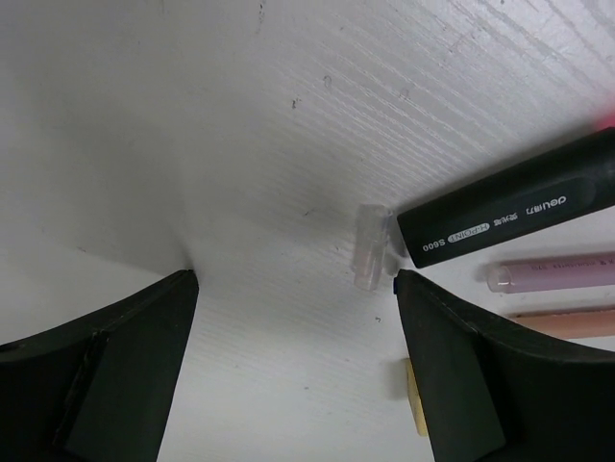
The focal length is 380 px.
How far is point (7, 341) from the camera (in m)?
0.168
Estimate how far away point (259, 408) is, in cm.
20.0
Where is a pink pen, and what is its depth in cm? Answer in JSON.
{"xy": [590, 269], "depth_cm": 14.7}
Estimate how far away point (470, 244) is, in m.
0.134
